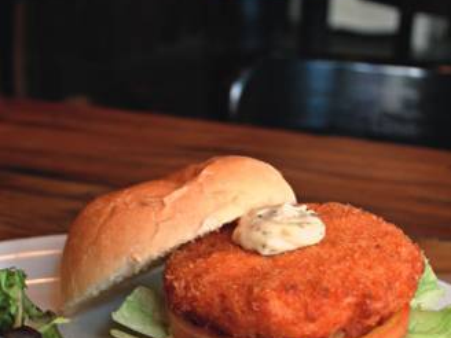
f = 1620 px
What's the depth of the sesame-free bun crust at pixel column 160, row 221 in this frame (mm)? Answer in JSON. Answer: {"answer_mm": 653}
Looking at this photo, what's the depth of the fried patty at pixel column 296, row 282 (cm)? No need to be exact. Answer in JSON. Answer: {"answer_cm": 61}
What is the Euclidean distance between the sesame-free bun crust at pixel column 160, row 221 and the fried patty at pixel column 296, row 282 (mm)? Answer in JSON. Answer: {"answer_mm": 73}
